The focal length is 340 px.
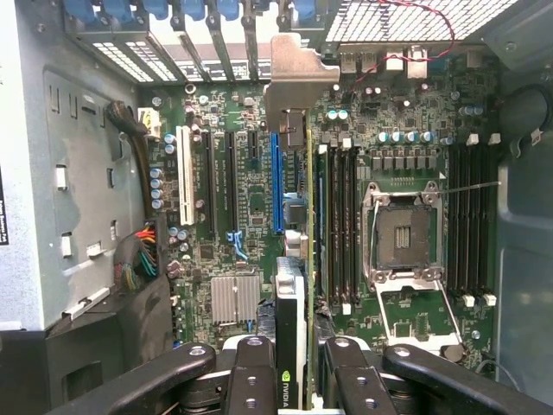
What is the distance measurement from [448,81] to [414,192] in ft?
0.34

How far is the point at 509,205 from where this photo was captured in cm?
30.9

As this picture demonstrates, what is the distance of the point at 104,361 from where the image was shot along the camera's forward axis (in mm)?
193

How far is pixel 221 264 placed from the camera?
1.039 ft

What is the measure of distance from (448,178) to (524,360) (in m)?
0.17

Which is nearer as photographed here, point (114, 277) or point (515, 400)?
point (515, 400)

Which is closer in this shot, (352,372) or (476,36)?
(352,372)

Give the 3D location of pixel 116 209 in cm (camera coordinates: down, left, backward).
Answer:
(-0.1, 12.1, -25.6)

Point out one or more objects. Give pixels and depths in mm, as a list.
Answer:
- gpu [292, 320]: 128 mm
- small green logo [286, 376]: 128 mm
- motherboard [251, 200]: 313 mm

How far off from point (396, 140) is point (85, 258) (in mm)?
263

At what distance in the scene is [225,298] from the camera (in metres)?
0.32

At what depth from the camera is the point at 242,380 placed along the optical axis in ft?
0.27

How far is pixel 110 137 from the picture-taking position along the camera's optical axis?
0.823 feet

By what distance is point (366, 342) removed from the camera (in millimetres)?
327

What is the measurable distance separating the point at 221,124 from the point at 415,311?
0.26 m

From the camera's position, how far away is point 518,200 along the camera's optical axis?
298 millimetres

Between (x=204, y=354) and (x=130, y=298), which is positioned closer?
(x=204, y=354)

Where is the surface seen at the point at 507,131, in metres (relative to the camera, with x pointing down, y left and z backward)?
(-0.071, -0.207, -0.301)
